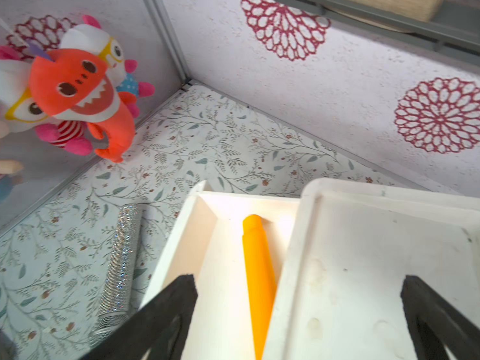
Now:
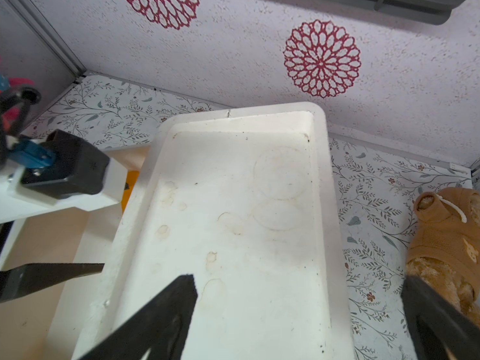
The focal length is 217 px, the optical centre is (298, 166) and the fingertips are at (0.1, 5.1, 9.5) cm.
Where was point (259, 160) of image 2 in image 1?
[413, 253]
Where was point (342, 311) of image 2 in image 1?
out of view
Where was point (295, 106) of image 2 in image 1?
[469, 203]
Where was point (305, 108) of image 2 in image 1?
out of view
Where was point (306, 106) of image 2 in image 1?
out of view
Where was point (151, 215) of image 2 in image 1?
[300, 300]
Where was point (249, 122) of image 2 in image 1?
[406, 205]
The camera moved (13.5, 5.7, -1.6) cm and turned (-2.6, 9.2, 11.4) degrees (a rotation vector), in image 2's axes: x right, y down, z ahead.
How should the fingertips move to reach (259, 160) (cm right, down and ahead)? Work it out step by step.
Match in image 1: (413, 253)
Lens distortion: small
With the camera's turn undone = (413, 253) rotated by (2.6, -9.2, -11.4) degrees = (383, 217)
Parallax in x = 383 - 259 = 124 px
Pixels from centre = 383 - 298 = 85 px
Depth = (focal length * move right - pixels from centre * move ahead) / parallax = (217 * 13.5 - 85 * (-1.6)) / 124 = (2929.5 - (-136)) / 124 = 3065.5 / 124 = 24.7 cm
Right of the camera = (x - centre x) * depth / focal length = (259 - 298) * 24.7 / 217 = -4.4 cm
Down from the camera = (y - centre y) * depth / focal length = (160 - 166) * 24.7 / 217 = -0.7 cm
From the fingertips = (right, down, depth) - fingertips = (-4.4, -0.7, 24.7) - (0.1, 5.1, 9.5) = (-4.5, -5.8, 15.2) cm
Between the fingers? no
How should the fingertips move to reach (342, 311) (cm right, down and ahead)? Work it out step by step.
Match in image 1: out of view, so can't triangulate
Depth ≈ 15.5 cm
Right of the camera ≈ 3.1 cm
Down from the camera ≈ 9.7 cm
From the fingertips = (right, down, depth) - fingertips = (3.1, 9.7, 15.5) - (0.1, 5.1, 9.5) = (3.0, 4.6, 6.0) cm
Between the fingers? no
